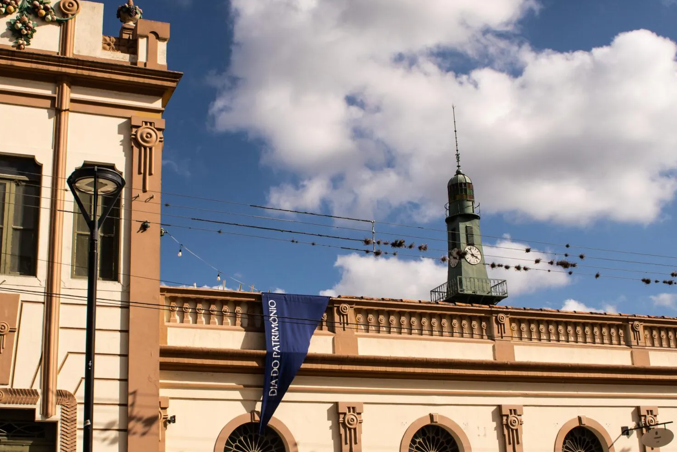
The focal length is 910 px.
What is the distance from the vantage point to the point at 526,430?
62.6ft

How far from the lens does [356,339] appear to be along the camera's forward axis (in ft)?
59.1

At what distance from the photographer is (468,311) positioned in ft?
64.3

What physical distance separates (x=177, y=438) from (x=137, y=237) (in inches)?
142

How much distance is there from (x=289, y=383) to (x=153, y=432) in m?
2.86

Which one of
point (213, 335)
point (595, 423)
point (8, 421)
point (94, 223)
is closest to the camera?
point (94, 223)

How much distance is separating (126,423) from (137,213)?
3654 millimetres

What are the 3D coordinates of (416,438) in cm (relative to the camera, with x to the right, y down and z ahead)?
(157, 426, 1810)

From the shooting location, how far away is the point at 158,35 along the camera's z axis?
17026mm

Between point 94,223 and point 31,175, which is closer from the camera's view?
point 94,223

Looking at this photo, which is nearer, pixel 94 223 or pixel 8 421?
pixel 94 223

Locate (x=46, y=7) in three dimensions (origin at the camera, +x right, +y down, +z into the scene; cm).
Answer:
(-518, -388, 1623)

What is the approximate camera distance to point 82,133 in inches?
635

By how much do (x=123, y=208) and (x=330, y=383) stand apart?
17.0 feet

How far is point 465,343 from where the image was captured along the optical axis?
19.2 meters

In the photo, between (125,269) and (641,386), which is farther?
(641,386)

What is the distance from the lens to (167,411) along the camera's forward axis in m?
16.0

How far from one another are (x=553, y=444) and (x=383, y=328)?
451cm

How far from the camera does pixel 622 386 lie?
2052 cm

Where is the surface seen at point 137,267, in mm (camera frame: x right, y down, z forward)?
(-3492, 718, 15745)

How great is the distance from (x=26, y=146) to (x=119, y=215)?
196 centimetres

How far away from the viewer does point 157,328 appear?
15.5 metres

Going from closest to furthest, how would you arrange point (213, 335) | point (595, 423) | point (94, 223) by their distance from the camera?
point (94, 223) → point (213, 335) → point (595, 423)
